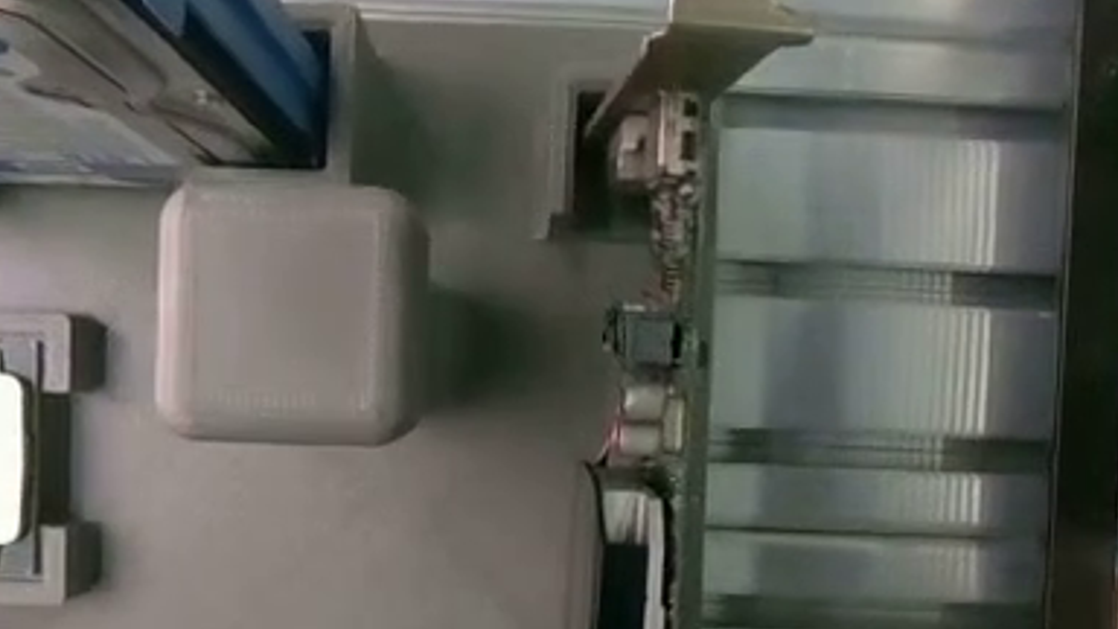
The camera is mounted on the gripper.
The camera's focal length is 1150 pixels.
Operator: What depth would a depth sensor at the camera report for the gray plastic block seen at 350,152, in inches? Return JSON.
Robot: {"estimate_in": 8.9}
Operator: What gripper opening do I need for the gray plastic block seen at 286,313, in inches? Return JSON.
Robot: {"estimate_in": 1.2}
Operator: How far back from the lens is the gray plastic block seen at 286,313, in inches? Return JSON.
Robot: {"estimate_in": 5.0}
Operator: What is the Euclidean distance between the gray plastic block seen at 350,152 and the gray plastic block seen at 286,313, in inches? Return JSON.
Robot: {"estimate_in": 4.3}
